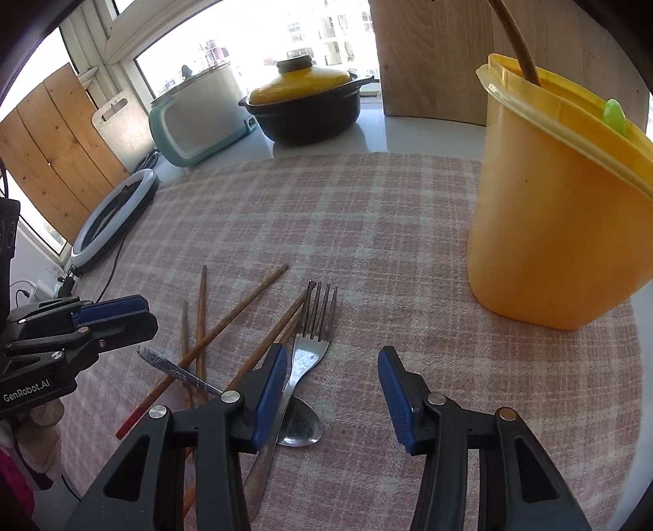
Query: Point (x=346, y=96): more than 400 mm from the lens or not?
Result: no
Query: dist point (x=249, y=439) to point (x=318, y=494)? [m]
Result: 0.096 m
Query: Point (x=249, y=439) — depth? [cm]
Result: 6.3 cm
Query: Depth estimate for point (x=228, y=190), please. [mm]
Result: 282 mm
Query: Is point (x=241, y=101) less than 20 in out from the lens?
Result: yes
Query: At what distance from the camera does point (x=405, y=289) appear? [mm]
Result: 171 mm
